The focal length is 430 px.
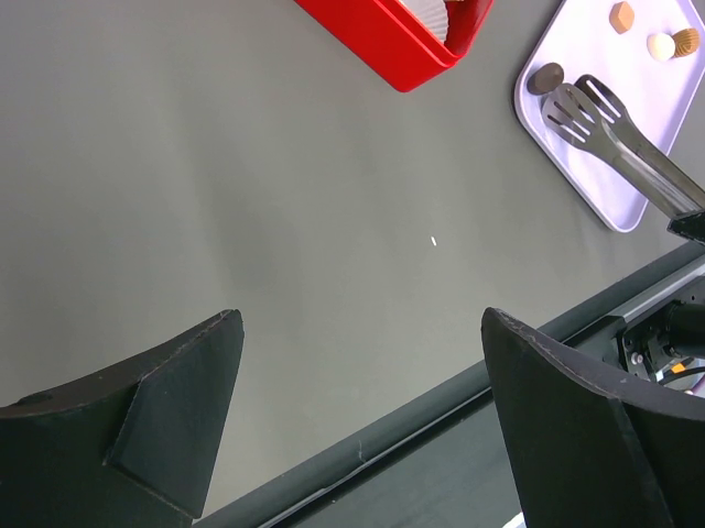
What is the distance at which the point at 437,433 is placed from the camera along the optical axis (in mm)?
366

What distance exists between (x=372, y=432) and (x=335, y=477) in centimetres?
4.4

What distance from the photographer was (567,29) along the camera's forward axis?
427 millimetres

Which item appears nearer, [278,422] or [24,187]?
[24,187]

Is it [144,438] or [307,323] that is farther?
[307,323]

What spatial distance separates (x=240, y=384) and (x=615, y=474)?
25.4cm

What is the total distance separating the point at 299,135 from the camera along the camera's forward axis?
0.304 meters

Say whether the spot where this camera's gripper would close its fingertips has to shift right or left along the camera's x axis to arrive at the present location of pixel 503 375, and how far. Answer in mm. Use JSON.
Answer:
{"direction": "right", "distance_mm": 41}

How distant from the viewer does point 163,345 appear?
0.108m

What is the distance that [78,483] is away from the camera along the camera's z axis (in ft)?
0.215

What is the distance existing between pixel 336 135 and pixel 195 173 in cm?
10.5

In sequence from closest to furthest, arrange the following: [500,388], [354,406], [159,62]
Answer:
[500,388] → [159,62] → [354,406]

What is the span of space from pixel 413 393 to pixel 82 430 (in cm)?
31.2

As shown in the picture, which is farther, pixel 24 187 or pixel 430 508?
pixel 430 508

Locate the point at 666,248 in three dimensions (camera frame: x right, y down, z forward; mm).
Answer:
(379, -20, 522)

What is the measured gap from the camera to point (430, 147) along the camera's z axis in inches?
13.99

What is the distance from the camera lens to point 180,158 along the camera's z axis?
10.56 inches

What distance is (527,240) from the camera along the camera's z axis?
0.410m

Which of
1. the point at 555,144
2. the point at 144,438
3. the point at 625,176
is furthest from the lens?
the point at 555,144

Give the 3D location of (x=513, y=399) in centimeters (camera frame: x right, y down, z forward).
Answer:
(4.2, 3.7, 11.6)

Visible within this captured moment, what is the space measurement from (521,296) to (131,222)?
33.3 cm

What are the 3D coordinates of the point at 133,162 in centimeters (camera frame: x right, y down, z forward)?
(-13.5, -6.2, 25.6)

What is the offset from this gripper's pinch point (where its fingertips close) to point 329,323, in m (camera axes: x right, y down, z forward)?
(-0.022, 0.025, 0.169)

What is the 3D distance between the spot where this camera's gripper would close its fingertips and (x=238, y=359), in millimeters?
44

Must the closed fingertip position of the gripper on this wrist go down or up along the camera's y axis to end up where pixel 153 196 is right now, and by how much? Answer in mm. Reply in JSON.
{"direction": "up", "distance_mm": 61}

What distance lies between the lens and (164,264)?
26.5cm

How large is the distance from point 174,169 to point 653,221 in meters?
0.525
